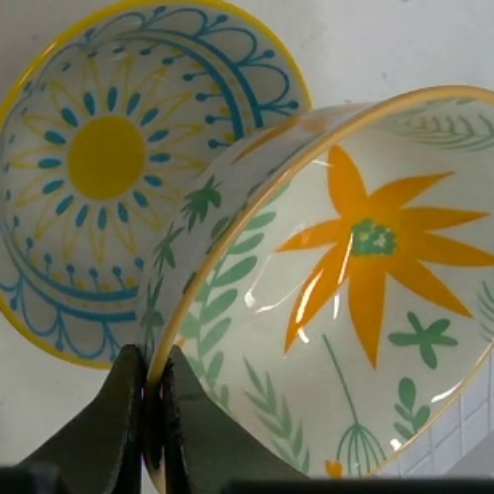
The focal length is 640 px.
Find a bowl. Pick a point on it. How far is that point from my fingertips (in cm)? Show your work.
Where the fingertips would meet: at (155, 340), depth ≈ 14.9 cm
Bowl: at (145, 89), depth ≈ 22.4 cm
Forward = object depth − fingertip depth = 22.4 − 14.9 = 7.5 cm
Right of the fingertips ≈ -0.4 cm
Down from the fingertips ≈ -8.0 cm
Total distance = √(forward² + right² + down²) = √(7.5² + (-0.4)² + (-8.0)²) = 11.0 cm
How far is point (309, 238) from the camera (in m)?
0.18
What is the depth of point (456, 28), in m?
0.31
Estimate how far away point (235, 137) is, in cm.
23.3
